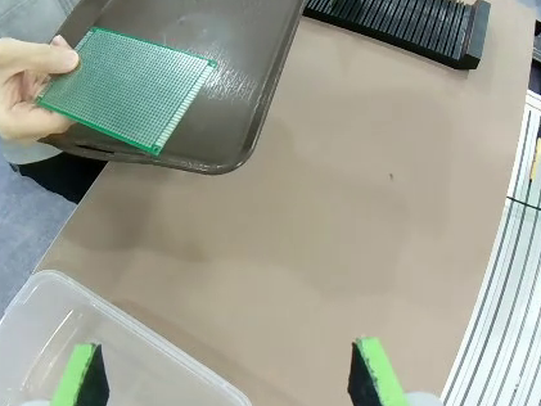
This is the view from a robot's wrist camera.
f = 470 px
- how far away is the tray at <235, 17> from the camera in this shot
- It's about 54.0 cm away.
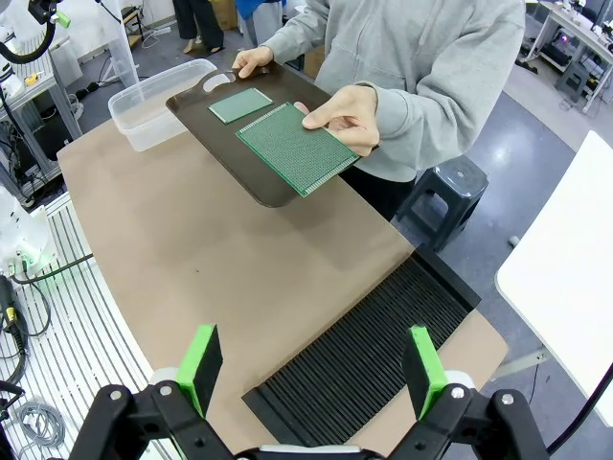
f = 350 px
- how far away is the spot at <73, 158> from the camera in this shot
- It's about 82.1 cm away.
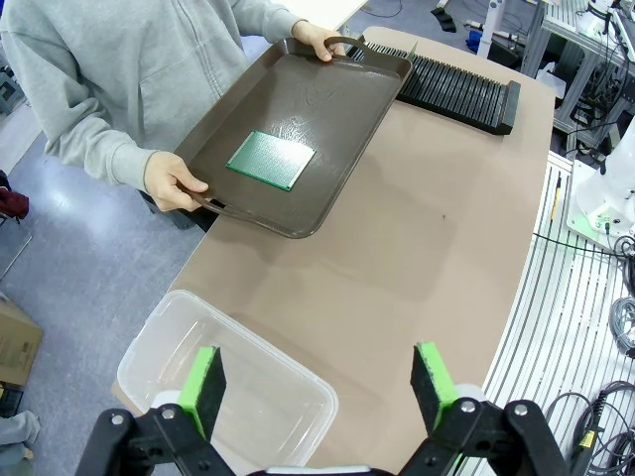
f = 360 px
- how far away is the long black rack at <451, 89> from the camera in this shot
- It's about 78.5 cm away.
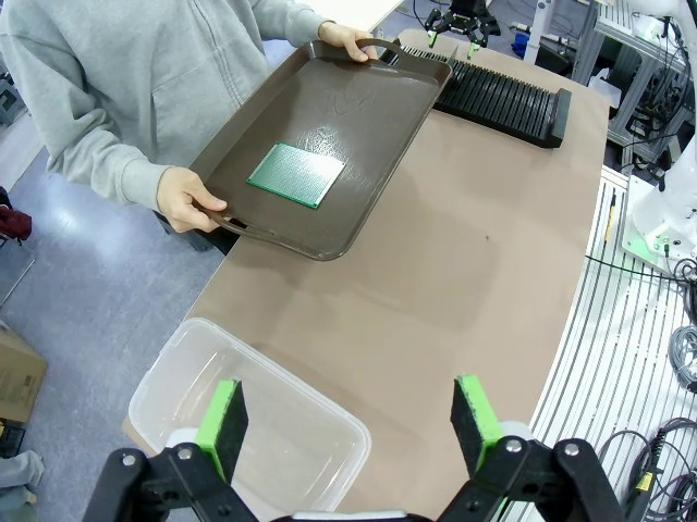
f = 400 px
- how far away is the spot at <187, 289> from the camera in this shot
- It's about 161.5 cm away.
